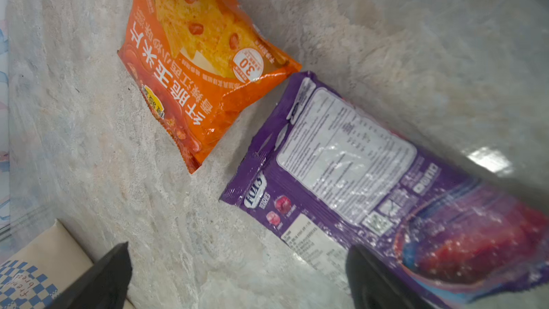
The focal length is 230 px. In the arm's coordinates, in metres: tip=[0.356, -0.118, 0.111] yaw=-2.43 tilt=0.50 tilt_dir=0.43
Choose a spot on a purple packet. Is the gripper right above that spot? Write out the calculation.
Purple packet: pixel (372, 176)
Going straight down, the gripper lands at: (294, 173)
Gap right in the image ≈ 0.045 m
Gap up in the image ≈ 0.013 m
Image right, in the arm's axes = (cos(yaw), sin(yaw)) = (cos(-2.43), sin(-2.43)) = (-0.757, -0.653)
Image up, in the arm's axes = (-sin(yaw), cos(yaw)) = (0.653, -0.757)
Move = gap right * image right + gap up * image up = 0.045 * (-0.757, -0.653) + 0.013 * (0.653, -0.757) = (-0.026, -0.039) m
Goal = tip + move = (0.356, -0.118) + (-0.026, -0.039) = (0.330, -0.157) m
Distance to move = sqrt((-0.026)^2 + (-0.039)^2) = 0.047 m
Lined up (within 0.02 m)? 0.047 >= 0.02, so no
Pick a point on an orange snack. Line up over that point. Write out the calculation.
Orange snack: pixel (199, 62)
Going straight down, the gripper lands at: (294, 173)
Gap right in the image ≈ -0.064 m
Gap up in the image ≈ 0.066 m
Image right, in the arm's axes = (cos(yaw), sin(yaw)) = (cos(-2.43), sin(-2.43)) = (-0.757, -0.653)
Image up, in the arm's axes = (-sin(yaw), cos(yaw)) = (0.653, -0.757)
Move = gap right * image right + gap up * image up = -0.064 * (-0.757, -0.653) + 0.066 * (0.653, -0.757) = (0.092, -0.008) m
Goal = tip + move = (0.356, -0.118) + (0.092, -0.008) = (0.448, -0.126) m
Distance to move = sqrt(0.092^2 + (-0.008)^2) = 0.092 m
Lined up before moving (within 0.02 m)? 0.092 >= 0.02, so no
